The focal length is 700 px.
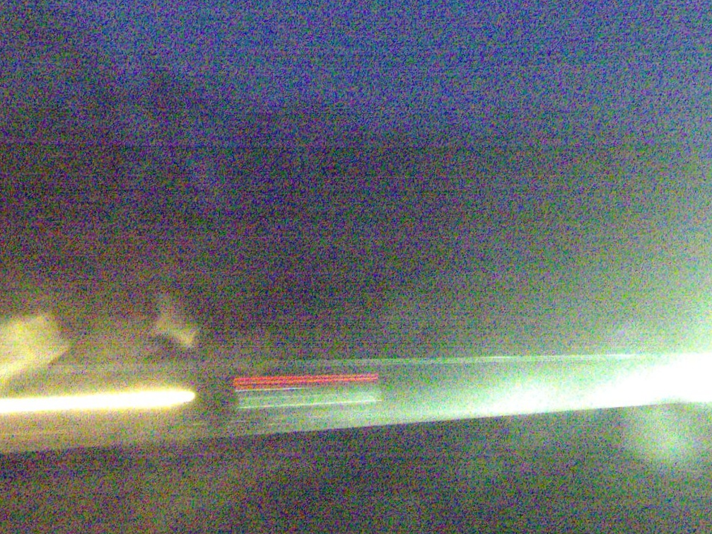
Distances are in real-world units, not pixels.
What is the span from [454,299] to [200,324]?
17640 mm

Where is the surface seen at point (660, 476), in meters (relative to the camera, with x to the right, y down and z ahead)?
(1.73, 1.15, 3.91)

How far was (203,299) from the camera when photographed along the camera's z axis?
36.5m

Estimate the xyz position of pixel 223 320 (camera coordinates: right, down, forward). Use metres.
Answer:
(-6.73, 2.63, 35.16)

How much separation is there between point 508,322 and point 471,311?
2586 millimetres

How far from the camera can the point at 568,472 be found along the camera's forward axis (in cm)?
357

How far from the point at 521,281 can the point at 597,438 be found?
5056 cm

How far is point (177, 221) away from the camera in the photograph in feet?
121

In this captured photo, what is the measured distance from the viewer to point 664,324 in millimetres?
53260

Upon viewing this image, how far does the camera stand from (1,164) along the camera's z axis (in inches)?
1319

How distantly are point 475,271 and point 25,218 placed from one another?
3036 centimetres

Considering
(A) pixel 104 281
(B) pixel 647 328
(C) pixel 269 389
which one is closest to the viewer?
(C) pixel 269 389

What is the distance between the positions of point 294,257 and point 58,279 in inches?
541

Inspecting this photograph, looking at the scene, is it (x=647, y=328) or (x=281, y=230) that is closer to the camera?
(x=281, y=230)

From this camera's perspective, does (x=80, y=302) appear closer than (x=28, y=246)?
Yes

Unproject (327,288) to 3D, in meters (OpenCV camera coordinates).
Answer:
(-1.71, 1.23, 40.89)

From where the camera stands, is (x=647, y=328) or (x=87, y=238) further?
(x=647, y=328)

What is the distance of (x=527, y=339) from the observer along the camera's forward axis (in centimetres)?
4475

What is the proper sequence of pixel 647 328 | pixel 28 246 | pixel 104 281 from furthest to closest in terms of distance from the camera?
pixel 647 328, pixel 28 246, pixel 104 281

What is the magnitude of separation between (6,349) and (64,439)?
2095cm

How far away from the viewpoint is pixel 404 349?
38.6 metres

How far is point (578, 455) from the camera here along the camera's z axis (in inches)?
144

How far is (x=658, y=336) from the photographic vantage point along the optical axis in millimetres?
51592
